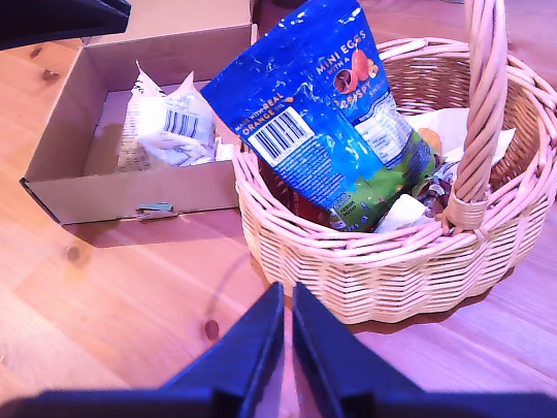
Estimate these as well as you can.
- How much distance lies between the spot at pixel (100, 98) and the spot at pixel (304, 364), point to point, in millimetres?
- I get 517 mm.
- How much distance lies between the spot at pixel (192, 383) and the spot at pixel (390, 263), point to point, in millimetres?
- I get 186 mm.
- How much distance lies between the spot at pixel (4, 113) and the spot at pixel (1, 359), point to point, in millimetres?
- I get 339 mm.
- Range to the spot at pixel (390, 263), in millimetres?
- Roughly 251 mm from the viewpoint.
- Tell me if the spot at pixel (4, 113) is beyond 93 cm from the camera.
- no
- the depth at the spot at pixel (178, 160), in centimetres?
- The depth is 43.3 cm.
